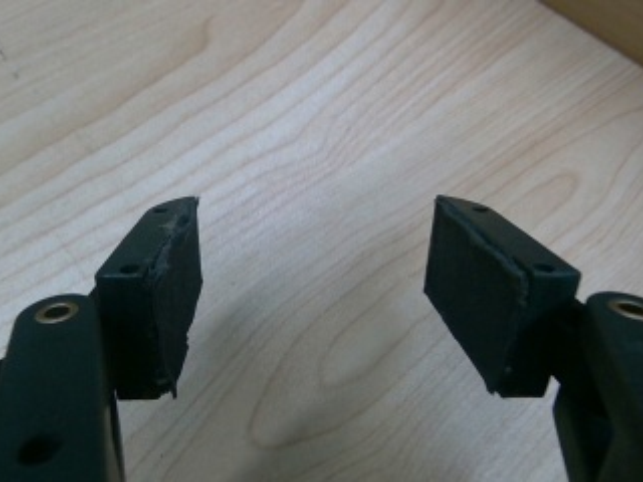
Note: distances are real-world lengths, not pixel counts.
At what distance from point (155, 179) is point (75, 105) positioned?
1.70 inches

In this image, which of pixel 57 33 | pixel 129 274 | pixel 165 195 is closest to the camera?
pixel 129 274

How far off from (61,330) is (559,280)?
7.8 centimetres

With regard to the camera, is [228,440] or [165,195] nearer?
[228,440]

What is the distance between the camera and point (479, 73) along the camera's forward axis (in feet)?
0.530

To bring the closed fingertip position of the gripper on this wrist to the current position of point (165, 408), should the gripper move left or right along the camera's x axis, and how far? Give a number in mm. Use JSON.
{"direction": "left", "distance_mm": 39}

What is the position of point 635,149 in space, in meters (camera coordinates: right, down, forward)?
(0.103, -0.030, 0.151)

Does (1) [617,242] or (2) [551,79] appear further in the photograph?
(2) [551,79]

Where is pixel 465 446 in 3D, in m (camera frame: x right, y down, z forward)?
(0.034, 0.049, 0.107)

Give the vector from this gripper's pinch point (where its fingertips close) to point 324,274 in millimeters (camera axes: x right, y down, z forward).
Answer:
(0, 7, 11)

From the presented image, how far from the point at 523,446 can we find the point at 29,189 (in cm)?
15.4

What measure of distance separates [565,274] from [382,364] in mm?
55

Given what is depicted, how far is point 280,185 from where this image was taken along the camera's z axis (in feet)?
0.441

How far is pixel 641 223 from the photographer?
139mm

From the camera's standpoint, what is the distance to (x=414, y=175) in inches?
5.51

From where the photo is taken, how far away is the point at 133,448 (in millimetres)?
99

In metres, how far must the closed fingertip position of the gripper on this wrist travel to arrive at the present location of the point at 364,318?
0.023

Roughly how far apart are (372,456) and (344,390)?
16 mm

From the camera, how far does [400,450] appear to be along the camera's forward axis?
0.105 m

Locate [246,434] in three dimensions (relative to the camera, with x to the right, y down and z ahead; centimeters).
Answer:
(-1.8, 4.7, 10.3)

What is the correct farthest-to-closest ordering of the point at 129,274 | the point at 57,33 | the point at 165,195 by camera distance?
the point at 57,33
the point at 165,195
the point at 129,274

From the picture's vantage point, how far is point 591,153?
149 mm

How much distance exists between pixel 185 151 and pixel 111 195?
2.7 cm

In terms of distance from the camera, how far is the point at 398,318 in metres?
0.119

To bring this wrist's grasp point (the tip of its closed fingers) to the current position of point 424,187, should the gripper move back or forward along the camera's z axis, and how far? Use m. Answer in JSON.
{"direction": "forward", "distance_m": 0.026}

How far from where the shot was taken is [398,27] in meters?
0.170

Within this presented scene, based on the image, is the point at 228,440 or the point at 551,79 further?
the point at 551,79
